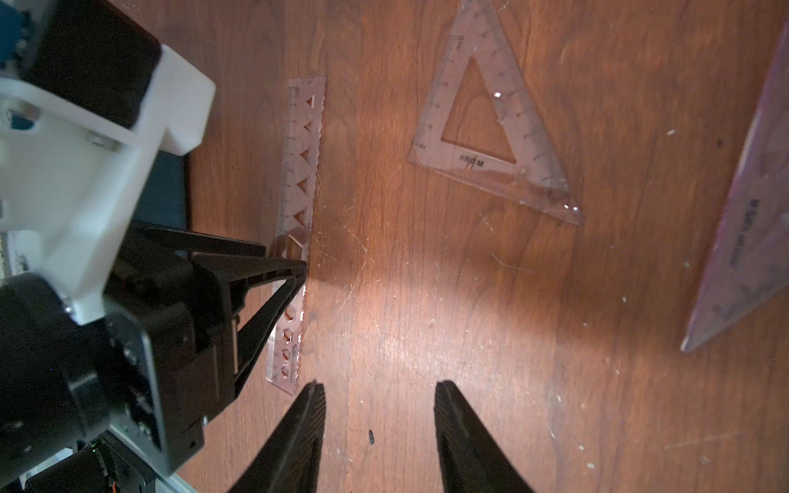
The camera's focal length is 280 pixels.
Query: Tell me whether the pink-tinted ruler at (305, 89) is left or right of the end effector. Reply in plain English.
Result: To center on the pink-tinted ruler at (305, 89), the arm must translate left.
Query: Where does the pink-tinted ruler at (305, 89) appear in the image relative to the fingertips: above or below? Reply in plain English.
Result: The pink-tinted ruler at (305, 89) appears above the fingertips in the image.
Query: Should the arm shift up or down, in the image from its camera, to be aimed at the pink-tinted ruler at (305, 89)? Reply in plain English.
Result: From the wrist cam's viewpoint, getting the tool on the pink-tinted ruler at (305, 89) means going up.
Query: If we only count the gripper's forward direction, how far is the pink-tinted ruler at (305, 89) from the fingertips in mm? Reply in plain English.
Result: Depth-wise, along the approach, the pink-tinted ruler at (305, 89) lies in front of the fingers by 135 millimetres.
